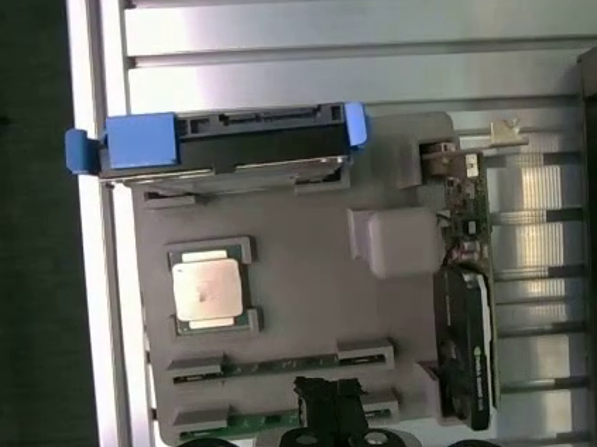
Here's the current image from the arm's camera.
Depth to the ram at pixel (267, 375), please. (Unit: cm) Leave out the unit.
37.0
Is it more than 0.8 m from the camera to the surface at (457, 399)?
No
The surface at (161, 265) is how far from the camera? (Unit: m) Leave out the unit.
0.370
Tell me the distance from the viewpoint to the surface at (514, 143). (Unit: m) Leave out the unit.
0.257
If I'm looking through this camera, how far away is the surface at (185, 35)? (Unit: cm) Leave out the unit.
37.4
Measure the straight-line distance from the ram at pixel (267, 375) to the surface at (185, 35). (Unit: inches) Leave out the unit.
9.2
